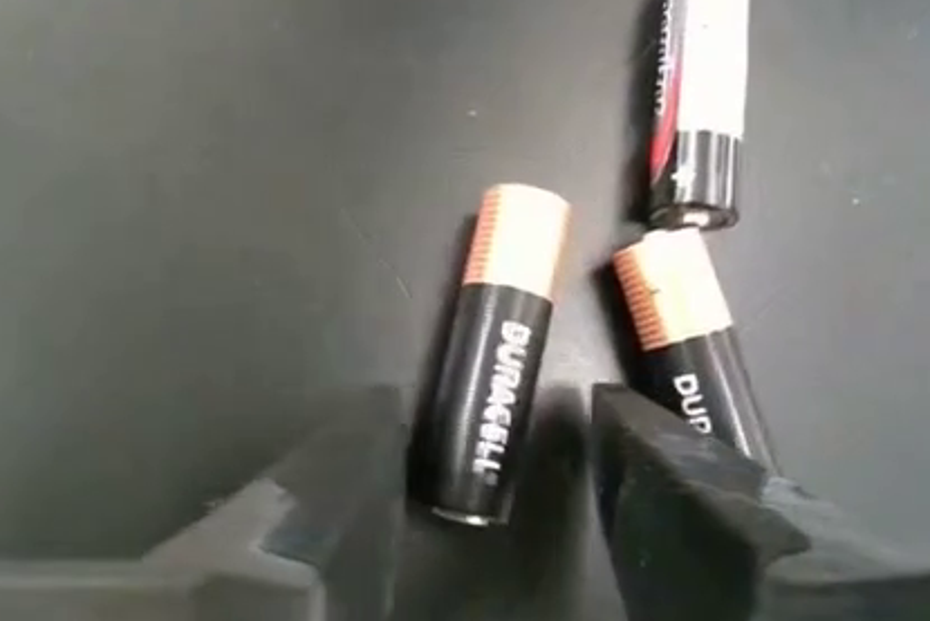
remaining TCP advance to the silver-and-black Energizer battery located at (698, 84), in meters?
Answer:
0.023 meters ahead.
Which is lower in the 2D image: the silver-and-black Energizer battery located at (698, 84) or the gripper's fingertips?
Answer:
The gripper's fingertips are lower in the 2D image.
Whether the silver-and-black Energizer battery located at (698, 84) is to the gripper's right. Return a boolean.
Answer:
True
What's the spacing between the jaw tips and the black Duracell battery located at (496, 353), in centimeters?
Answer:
It measures 1.2 centimeters.
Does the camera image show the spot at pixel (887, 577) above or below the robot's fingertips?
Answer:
In the camera image, the spot at pixel (887, 577) is below the robot's fingertips.
